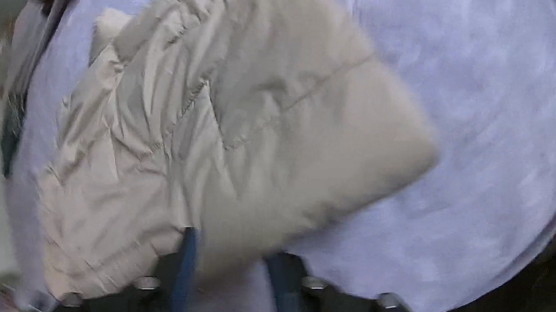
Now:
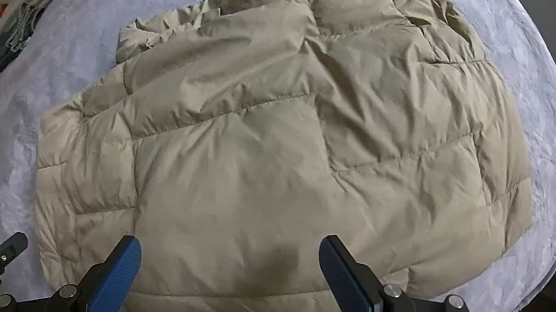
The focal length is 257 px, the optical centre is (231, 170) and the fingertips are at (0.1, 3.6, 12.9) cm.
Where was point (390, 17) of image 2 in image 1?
[164, 14]
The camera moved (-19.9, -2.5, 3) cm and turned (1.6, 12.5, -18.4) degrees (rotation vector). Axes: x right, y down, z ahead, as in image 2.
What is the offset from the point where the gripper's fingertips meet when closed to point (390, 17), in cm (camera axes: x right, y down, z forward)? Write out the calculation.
In image 1: (164, 14)
Lens distortion: too large to triangulate
Depth ≈ 16.4 cm
Right of the camera ≈ 14.1 cm
Down from the camera ≈ -13.5 cm
Offset = (right, down, depth) - fingertips = (14.1, -13.5, 16.4) - (0.1, 3.6, 12.9) = (14.0, -17.1, 3.5) cm
Would closing now pinch that exact spot? no
